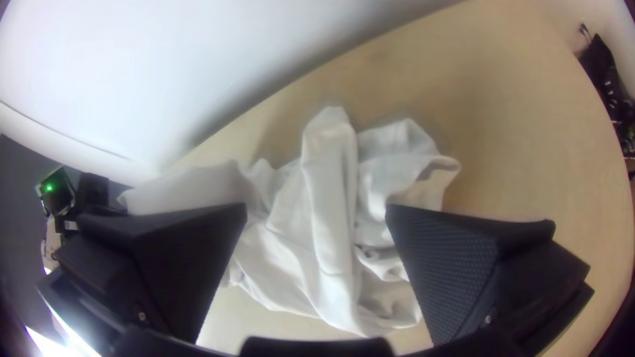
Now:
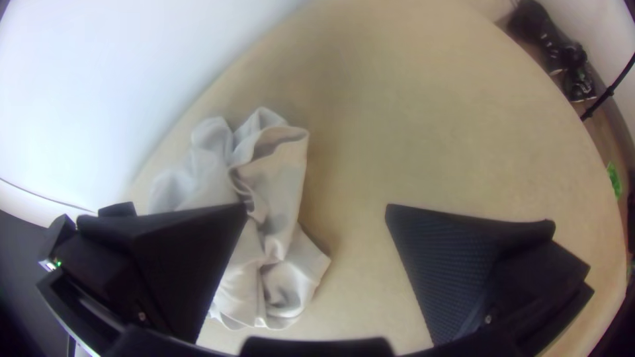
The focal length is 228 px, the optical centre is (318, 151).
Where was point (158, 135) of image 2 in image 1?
[227, 98]
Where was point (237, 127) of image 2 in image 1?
[363, 128]
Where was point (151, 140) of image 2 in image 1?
[218, 102]
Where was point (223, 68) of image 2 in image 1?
[318, 43]
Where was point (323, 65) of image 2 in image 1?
[468, 88]
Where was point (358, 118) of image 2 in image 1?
[497, 156]
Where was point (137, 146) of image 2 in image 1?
[201, 105]
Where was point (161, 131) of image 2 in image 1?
[231, 95]
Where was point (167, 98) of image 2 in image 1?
[248, 63]
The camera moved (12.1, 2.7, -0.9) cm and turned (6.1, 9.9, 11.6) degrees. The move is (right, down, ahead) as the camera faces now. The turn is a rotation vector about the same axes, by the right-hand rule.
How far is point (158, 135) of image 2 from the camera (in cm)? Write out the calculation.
Same point in image 1: (227, 98)
Lens distortion: too large to triangulate
Depth: about 64.1 cm
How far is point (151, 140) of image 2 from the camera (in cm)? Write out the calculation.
Same point in image 1: (218, 102)
Lens distortion: too large to triangulate
Depth: about 64.0 cm
